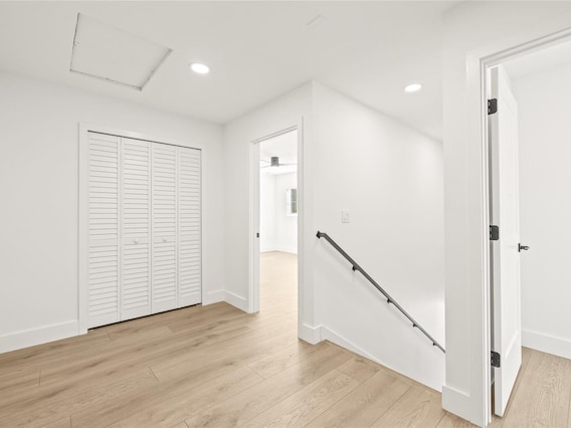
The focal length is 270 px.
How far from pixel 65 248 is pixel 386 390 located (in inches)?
121

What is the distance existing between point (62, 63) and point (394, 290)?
4181 millimetres

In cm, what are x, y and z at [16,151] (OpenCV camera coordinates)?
(-241, -56, 250)

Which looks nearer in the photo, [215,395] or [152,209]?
[215,395]

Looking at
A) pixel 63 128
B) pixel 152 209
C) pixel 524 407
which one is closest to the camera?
pixel 524 407

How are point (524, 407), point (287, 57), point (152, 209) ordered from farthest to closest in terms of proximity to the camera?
point (152, 209), point (287, 57), point (524, 407)

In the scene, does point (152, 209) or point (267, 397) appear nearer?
point (267, 397)

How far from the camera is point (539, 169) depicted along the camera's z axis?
2.36m

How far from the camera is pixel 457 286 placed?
1589 mm

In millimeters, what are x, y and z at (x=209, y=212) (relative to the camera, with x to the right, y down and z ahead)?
(-1037, -22, 3772)

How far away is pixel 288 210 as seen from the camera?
8922 millimetres

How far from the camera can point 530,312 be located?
238 cm

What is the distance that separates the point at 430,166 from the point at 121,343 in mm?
4815

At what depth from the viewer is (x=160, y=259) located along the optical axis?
3371 millimetres

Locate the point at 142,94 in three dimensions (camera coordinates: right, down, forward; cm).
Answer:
(-151, -126, 293)

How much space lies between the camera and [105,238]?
2.99 metres

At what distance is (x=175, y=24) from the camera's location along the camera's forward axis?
1848 mm

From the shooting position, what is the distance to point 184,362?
2.23 metres

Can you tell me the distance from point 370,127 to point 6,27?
322 cm

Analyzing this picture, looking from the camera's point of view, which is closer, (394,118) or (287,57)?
(287,57)

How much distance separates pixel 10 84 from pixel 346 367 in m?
3.75

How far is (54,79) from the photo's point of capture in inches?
102

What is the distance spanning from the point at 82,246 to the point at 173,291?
3.68 ft
